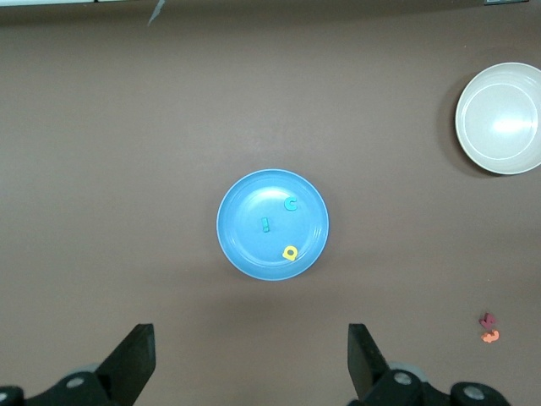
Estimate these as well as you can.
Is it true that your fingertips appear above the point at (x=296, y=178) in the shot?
no
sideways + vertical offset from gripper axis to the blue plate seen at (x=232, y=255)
left 6.2 cm, down 6.1 cm
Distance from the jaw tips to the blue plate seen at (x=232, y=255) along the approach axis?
41.8 cm
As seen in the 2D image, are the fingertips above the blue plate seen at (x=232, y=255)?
no
